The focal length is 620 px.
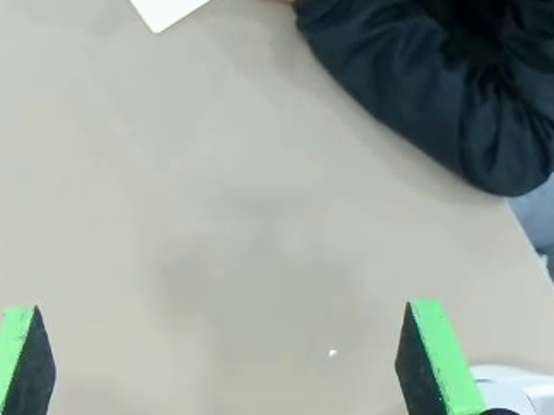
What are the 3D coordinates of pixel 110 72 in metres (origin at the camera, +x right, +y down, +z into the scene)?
(-0.161, -0.129, 0.576)

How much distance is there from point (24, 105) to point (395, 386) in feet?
1.459

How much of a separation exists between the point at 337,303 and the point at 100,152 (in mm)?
261

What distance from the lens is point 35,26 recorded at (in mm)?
578

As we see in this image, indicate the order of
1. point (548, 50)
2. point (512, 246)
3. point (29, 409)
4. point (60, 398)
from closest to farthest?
point (29, 409) < point (548, 50) < point (60, 398) < point (512, 246)

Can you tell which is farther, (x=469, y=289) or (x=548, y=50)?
(x=469, y=289)

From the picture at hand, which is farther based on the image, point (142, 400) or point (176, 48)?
point (176, 48)

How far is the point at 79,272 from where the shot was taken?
1.821 feet

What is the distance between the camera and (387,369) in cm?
55.9

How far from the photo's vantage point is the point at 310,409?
21.72 inches

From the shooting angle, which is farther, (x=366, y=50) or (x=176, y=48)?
(x=176, y=48)

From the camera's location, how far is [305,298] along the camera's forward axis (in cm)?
56.3

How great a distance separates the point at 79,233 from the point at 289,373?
23.2 centimetres

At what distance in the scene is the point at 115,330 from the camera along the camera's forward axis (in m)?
0.551

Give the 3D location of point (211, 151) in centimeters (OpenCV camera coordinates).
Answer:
(-6.1, -5.2, 57.3)

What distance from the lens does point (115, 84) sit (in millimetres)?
575

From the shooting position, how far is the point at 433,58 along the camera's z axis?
0.523 meters

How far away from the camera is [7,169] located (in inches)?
22.10

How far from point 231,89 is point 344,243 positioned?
0.587ft

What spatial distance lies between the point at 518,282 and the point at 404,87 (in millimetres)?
223

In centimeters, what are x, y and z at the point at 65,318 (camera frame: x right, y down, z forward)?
(-19.5, 10.4, 55.0)

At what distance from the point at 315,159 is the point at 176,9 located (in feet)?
0.662

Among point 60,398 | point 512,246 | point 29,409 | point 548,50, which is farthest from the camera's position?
point 512,246
